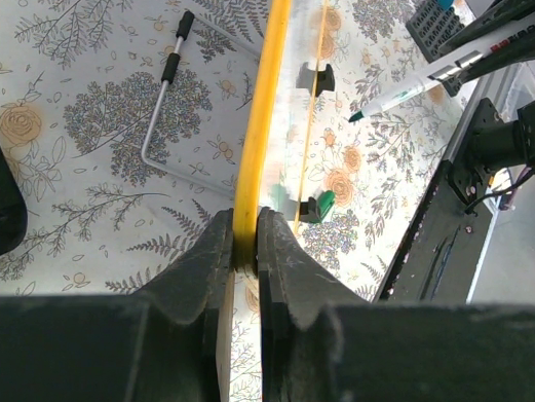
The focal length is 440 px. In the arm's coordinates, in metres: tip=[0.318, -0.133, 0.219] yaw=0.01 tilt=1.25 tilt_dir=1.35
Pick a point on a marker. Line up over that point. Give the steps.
Marker: at (426, 78)
Going straight down, the gripper lands at: (93, 264)
Offset right in the picture ≈ 0.080 m
Offset up in the picture ≈ 0.068 m
Picture right, in the arm's axes = (cos(yaw), sin(yaw)) = (cos(0.01), sin(0.01)) = (1.000, 0.010)
Picture up, in the arm's axes = (-sin(yaw), cos(yaw)) = (-0.010, 1.000)
Move = offset right * picture right + offset up * picture up = 0.080 * (1.000, 0.010) + 0.068 * (-0.010, 1.000) = (0.079, 0.069) m
Goal = tip + move = (0.318, -0.133) + (0.079, 0.069) = (0.397, -0.064) m
Distance to move = sqrt(0.079^2 + 0.069^2) = 0.105 m
Lined up to begin with (within 0.02 m)? 0.105 >= 0.02, so no
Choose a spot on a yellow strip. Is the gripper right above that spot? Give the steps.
Yellow strip: at (244, 217)
Going straight down, the gripper lands at: (93, 264)
Offset right in the picture ≈ -0.016 m (measured in the arm's xy plane; from this camera angle, the point appears right of the landing spot)
Offset up in the picture ≈ -0.004 m
Picture right, in the arm's axes = (cos(yaw), sin(yaw)) = (cos(0.01), sin(0.01)) = (1.000, 0.010)
Picture up, in the arm's axes = (-sin(yaw), cos(yaw)) = (-0.010, 1.000)
Move = offset right * picture right + offset up * picture up = -0.016 * (1.000, 0.010) + (-0.004) * (-0.010, 1.000) = (-0.016, -0.004) m
Goal = tip + move = (0.318, -0.133) + (-0.016, -0.004) = (0.302, -0.137) m
Distance to move = sqrt((-0.016)^2 + (-0.004)^2) = 0.016 m
Lined up (within 0.02 m)? 0.016 < 0.02, so yes
